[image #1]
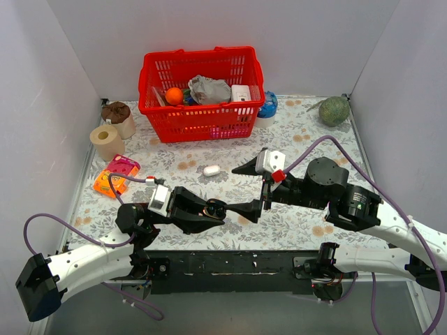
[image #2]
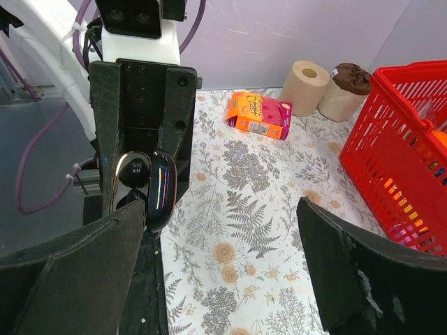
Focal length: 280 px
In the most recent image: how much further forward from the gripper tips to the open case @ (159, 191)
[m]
0.013 meters
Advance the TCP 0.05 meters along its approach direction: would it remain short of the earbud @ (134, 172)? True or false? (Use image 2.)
false
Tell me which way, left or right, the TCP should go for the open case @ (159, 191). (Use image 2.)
left
